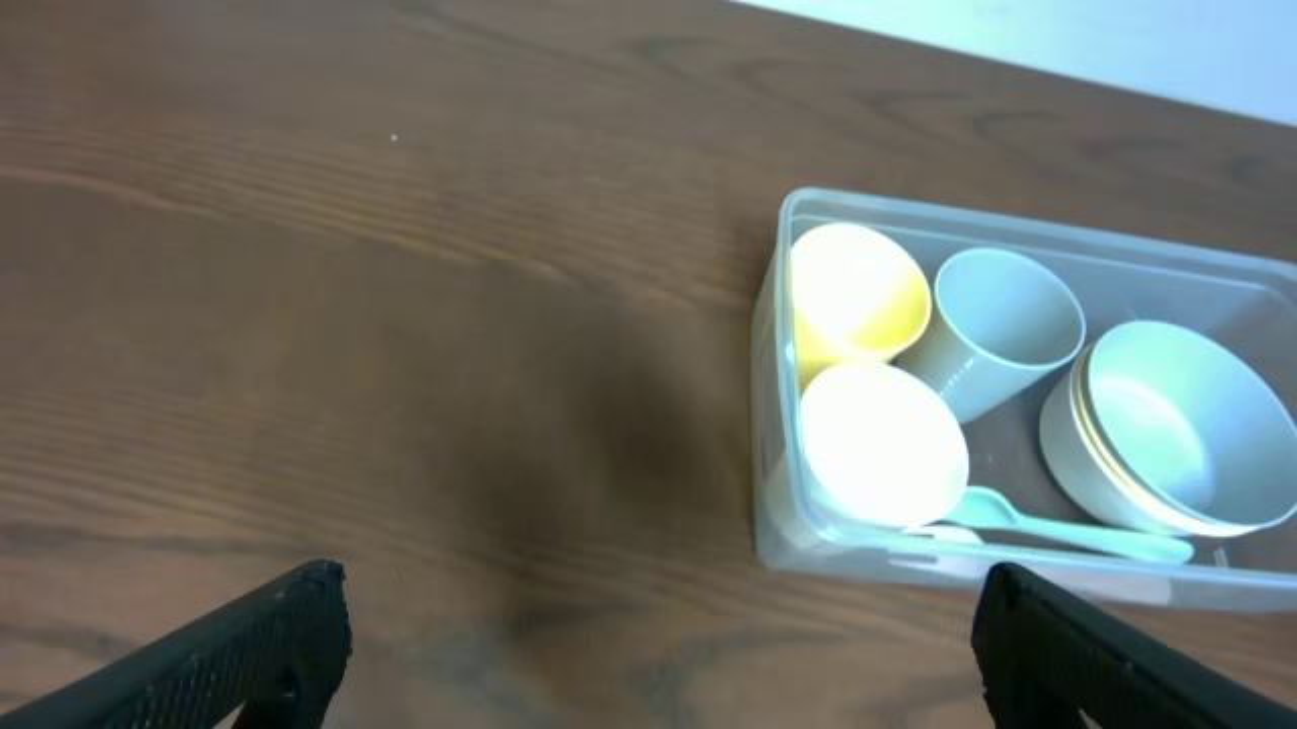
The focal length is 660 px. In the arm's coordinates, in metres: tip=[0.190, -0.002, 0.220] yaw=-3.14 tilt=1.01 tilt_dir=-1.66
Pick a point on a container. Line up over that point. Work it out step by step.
Container: pixel (1218, 292)
Going straight down, the gripper lands at: (568, 707)
Error right in the picture ≈ 0.351 m
Error up in the picture ≈ 0.214 m
Picture right, in the arm's axes = (cos(yaw), sin(yaw)) = (cos(-3.14), sin(-3.14)) = (-1.000, -0.002)
Picture up, in the arm's axes = (-sin(yaw), cos(yaw)) = (0.002, -1.000)
Move = error right * picture right + error up * picture up = 0.351 * (-1.000, -0.002) + 0.214 * (0.002, -1.000) = (-0.351, -0.215) m
New position = tip + move = (0.190, -0.002) + (-0.351, -0.215) = (-0.161, -0.217) m
Distance to move = sqrt((-0.351)^2 + (-0.215)^2) = 0.412 m
Lined up already (within 0.02 m)? 0.412 >= 0.02, so no
